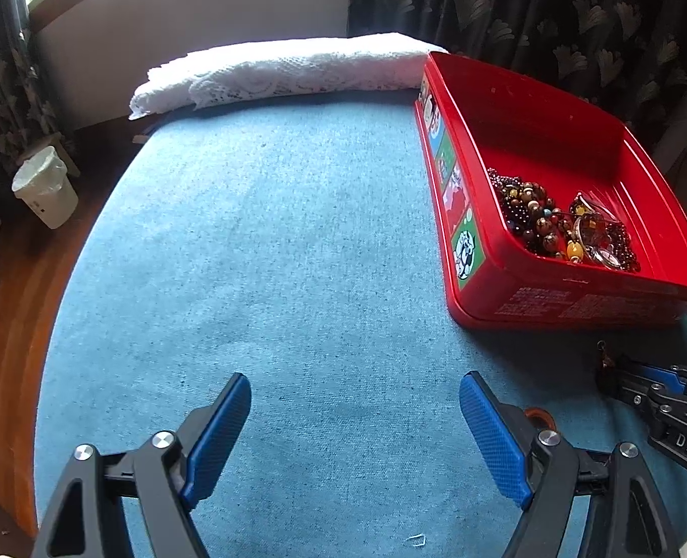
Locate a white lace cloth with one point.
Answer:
[279,74]

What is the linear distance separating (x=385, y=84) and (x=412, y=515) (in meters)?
0.35

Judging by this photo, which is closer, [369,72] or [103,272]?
[103,272]

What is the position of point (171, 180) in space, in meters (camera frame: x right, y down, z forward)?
(-0.133, -0.077, 0.205)

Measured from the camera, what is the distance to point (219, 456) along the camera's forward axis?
78 millimetres

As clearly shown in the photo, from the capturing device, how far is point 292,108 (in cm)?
25.5

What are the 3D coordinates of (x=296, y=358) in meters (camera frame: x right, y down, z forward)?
(-0.023, 0.038, 0.144)

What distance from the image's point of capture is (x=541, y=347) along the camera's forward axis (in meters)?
0.15

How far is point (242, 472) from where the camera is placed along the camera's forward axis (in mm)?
115

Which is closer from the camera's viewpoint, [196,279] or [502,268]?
[502,268]

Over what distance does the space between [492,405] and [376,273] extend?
0.326ft

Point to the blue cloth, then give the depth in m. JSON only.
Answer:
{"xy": [279, 251], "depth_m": 0.175}

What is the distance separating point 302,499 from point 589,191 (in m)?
0.35

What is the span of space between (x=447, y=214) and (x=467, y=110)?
0.17 meters

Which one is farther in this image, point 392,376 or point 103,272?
point 103,272

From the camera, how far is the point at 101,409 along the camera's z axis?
0.12m

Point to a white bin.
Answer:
(44, 193)

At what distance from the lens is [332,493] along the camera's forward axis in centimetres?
11.3

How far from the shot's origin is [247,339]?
14.8cm

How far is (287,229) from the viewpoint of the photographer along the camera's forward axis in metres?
0.18
